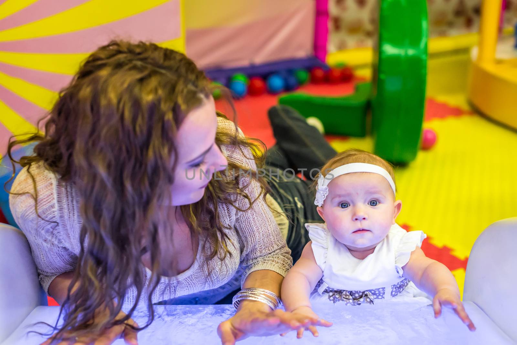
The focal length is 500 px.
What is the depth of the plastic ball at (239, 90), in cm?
269.5
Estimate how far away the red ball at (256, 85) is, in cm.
282.2
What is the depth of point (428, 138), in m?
2.10
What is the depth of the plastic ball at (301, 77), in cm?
297.3
